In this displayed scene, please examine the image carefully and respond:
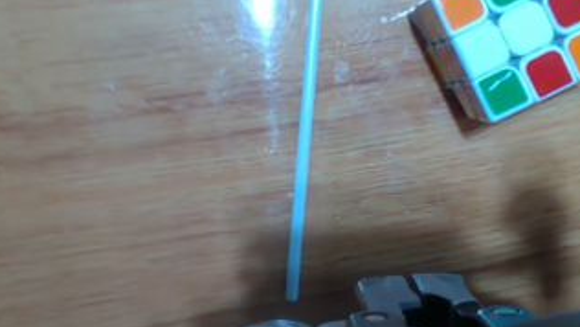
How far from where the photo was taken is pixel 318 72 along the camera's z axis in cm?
37.6

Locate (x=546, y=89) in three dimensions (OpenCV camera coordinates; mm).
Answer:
(99, -29, 323)

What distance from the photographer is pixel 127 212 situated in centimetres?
38.0

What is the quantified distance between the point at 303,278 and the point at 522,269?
100 millimetres

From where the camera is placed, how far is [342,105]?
0.38m

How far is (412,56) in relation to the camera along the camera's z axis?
0.38m

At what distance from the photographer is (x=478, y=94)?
324 mm

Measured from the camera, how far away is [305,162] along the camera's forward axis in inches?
14.90

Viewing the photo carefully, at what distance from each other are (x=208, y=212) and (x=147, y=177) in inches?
1.26

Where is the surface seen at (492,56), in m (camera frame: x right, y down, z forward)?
(0.078, -0.042, 0.321)

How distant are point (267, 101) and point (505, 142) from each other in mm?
110

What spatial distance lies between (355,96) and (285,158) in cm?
4.3

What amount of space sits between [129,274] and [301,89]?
0.381ft

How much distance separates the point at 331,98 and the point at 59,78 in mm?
124

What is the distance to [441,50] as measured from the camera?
0.35m

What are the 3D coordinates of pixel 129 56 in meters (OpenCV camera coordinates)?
(-0.073, -0.049, 0.373)

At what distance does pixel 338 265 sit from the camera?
38.5 cm

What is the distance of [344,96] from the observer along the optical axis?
37.7 cm
